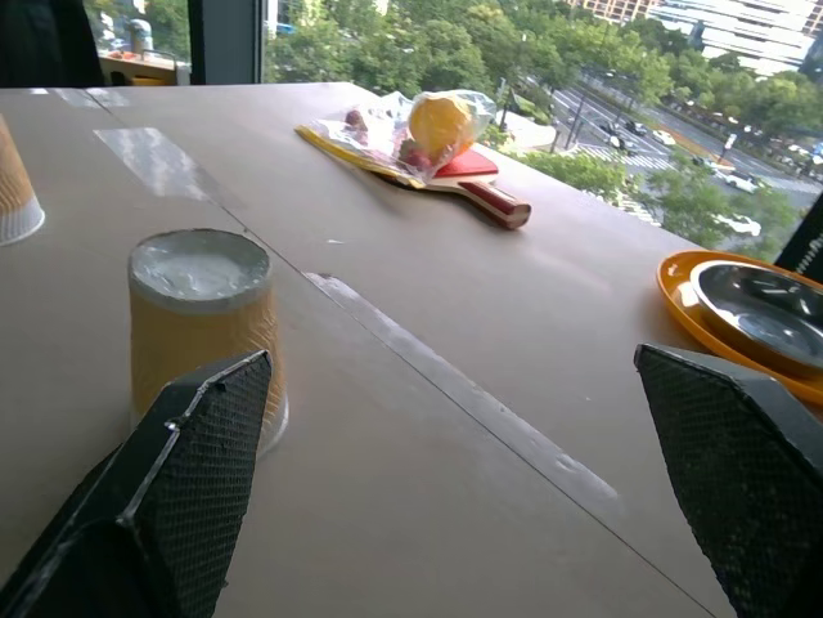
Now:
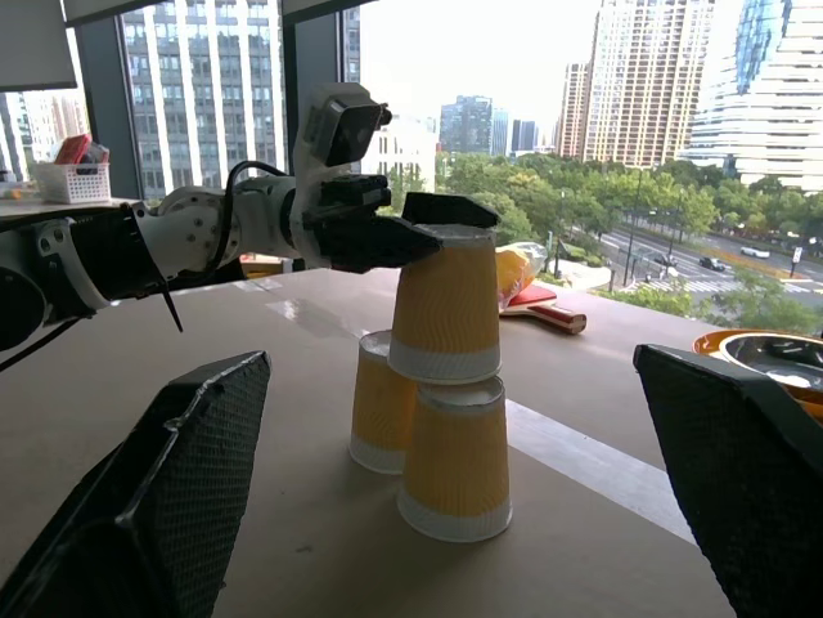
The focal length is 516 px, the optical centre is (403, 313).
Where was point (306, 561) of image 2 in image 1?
out of view
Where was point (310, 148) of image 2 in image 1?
out of view
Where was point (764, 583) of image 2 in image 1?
on the gripper
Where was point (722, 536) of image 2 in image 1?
on the gripper
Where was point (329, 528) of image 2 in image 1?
out of view
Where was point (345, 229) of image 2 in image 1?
out of view
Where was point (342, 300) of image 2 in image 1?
[213, 140]
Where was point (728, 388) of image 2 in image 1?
on the gripper
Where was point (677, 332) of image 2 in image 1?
[636, 241]
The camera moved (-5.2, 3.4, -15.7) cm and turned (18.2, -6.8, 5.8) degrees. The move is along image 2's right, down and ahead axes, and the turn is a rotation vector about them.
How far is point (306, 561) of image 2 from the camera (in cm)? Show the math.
Same point in image 1: out of view, so can't triangulate
Estimated depth ~ 27.5 cm
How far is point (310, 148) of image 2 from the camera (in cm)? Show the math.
Same point in image 1: out of view, so can't triangulate
Estimated depth ~ 31.3 cm
